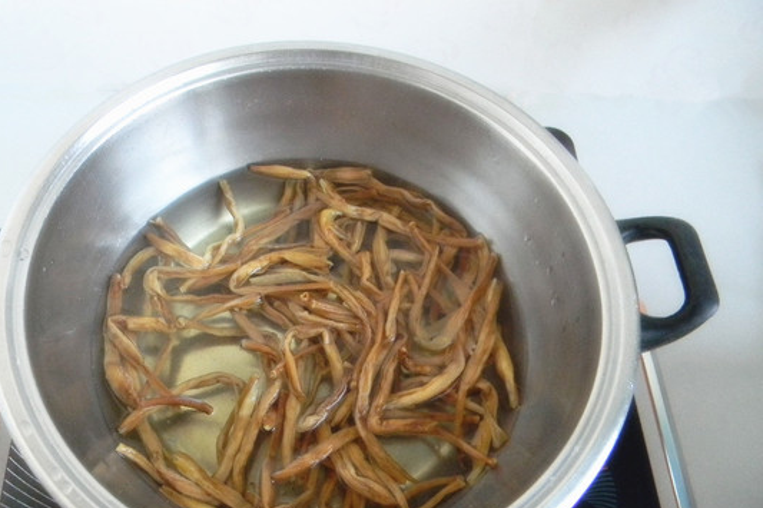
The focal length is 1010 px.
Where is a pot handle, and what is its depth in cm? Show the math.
Position in the image: (687, 275)
Edges: (664, 218), (686, 334)
Apparent span = sqrt((686 - 664)**2 + (334 - 218)**2) = 118 px
Actual span ~ 5.7 cm
Depth = focal length * actual span / apparent span = 1010 * 5.7 / 118 = 48.8 cm
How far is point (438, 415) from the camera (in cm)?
54.0
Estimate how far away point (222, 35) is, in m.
0.69
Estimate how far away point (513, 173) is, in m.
0.55
